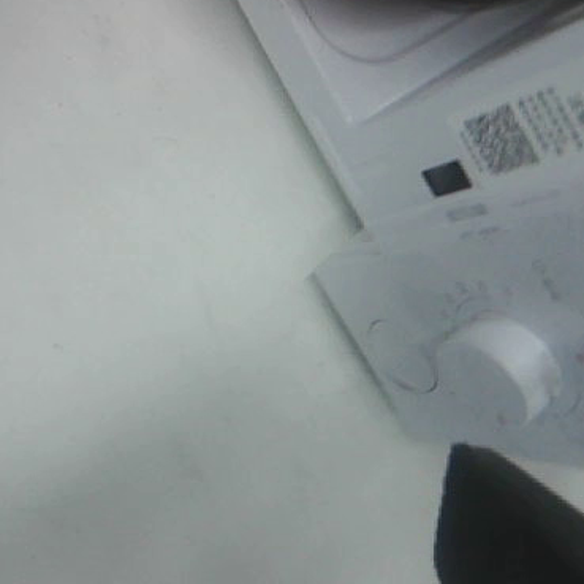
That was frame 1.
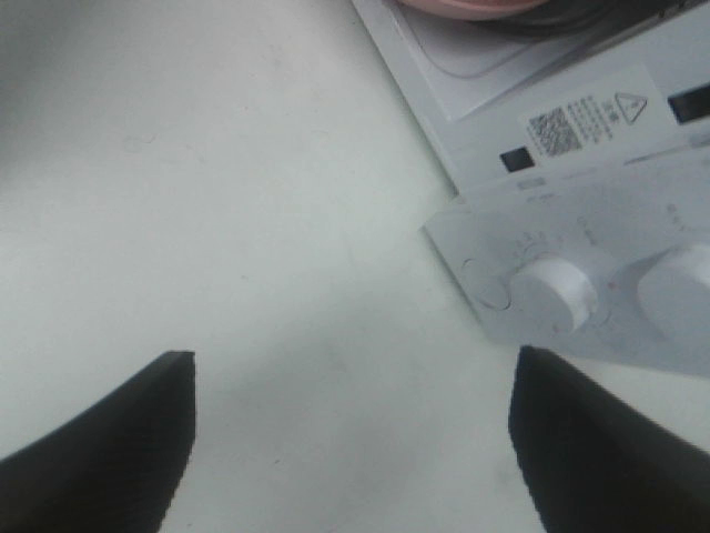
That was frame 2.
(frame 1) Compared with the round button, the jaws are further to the left in the image.
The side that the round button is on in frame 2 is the right.
